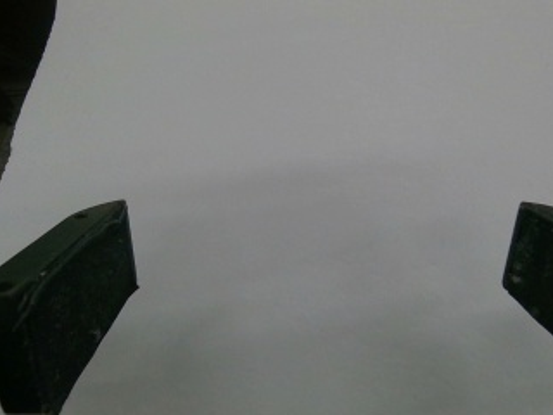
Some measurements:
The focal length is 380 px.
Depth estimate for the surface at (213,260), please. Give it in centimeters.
16.2 cm
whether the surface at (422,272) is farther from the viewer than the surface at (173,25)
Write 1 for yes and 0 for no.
0
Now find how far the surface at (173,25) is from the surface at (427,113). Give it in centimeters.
18.8 cm
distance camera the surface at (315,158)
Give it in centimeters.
19.4 cm
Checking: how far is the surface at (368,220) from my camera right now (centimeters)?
17.0 cm
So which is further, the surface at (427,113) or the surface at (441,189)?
the surface at (427,113)
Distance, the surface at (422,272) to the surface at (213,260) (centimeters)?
8.8 cm
